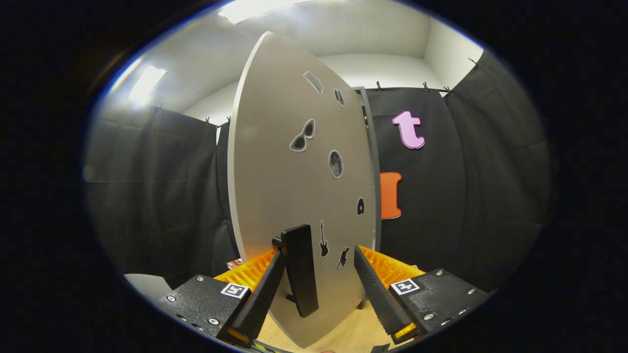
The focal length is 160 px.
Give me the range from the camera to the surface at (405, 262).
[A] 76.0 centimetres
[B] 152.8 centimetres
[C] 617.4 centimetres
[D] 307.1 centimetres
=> A
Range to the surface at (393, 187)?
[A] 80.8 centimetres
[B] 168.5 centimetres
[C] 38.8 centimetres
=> A
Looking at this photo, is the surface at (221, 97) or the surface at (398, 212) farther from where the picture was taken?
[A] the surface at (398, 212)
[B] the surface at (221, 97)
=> B
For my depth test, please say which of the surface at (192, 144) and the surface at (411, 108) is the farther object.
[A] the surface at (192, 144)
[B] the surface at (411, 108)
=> A
